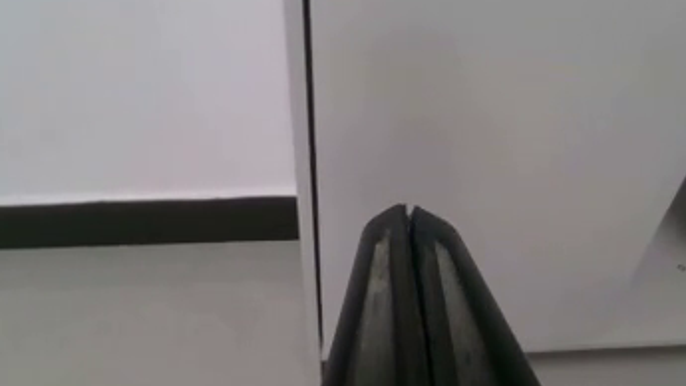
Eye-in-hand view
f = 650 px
please estimate depth for point (348, 82)
A. 330 millimeters
B. 151 millimeters
A. 330 millimeters
What depth does the camera see point (561, 359) at?
A. 616 millimeters
B. 314 millimeters
A. 616 millimeters
How far does point (8, 291) lie from the point of view of this shot?
A. 1381 millimeters
B. 699 millimeters
C. 2728 millimeters
B. 699 millimeters
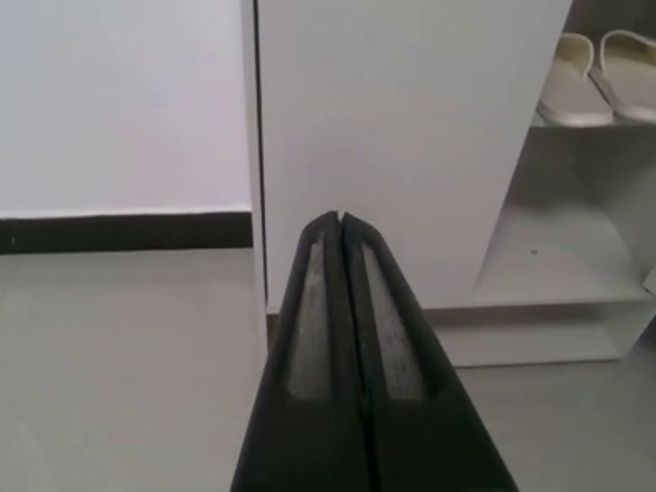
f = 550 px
please estimate depth for point (556, 380)
A. 728 millimeters
B. 498 millimeters
C. 340 millimeters
D. 1065 millimeters
A. 728 millimeters
What depth does the camera see point (39, 418) at?
A. 1234 millimeters
B. 627 millimeters
B. 627 millimeters
How far does point (212, 44) lie from the point of view of this shot?
A. 1328 millimeters
B. 646 millimeters
B. 646 millimeters
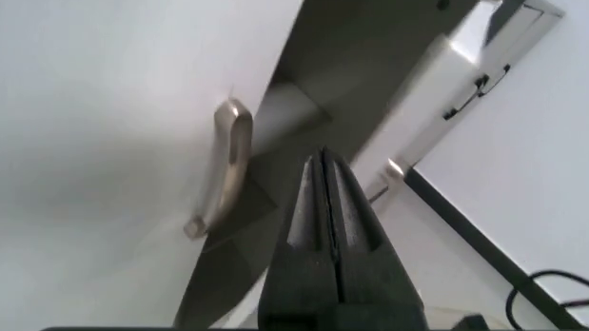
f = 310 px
please estimate depth for point (580, 224)
A. 1636 millimeters
B. 2519 millimeters
C. 1063 millimeters
D. 3879 millimeters
C. 1063 millimeters
What depth does the camera see point (449, 194) at?
A. 664 millimeters
B. 1341 millimeters
B. 1341 millimeters
How far does point (527, 102) lie from the point of view of this shot?
A. 1034 millimeters
B. 2130 millimeters
A. 1034 millimeters
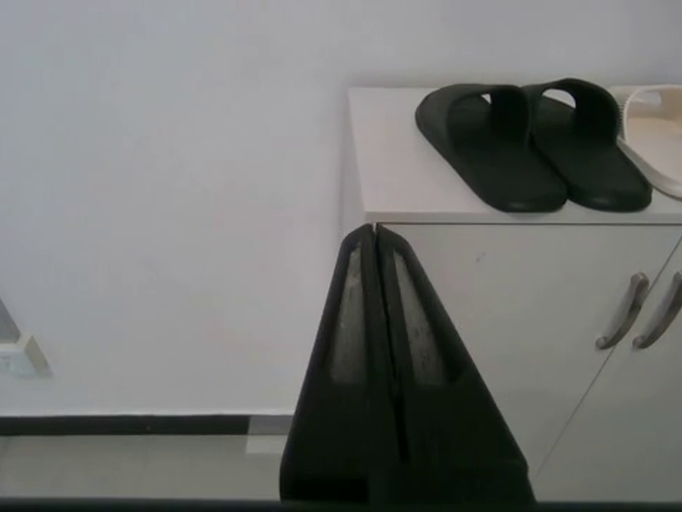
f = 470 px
please estimate depth for point (534, 457)
A. 1010 millimeters
B. 560 millimeters
B. 560 millimeters
What depth does the camera see point (601, 420) at?
A. 890 millimeters
B. 297 millimeters
C. 514 millimeters
D. 1541 millimeters
C. 514 millimeters
How far does point (387, 43) lie from the point of view of this shot?
A. 242 millimeters
B. 1108 millimeters
C. 518 millimeters
C. 518 millimeters
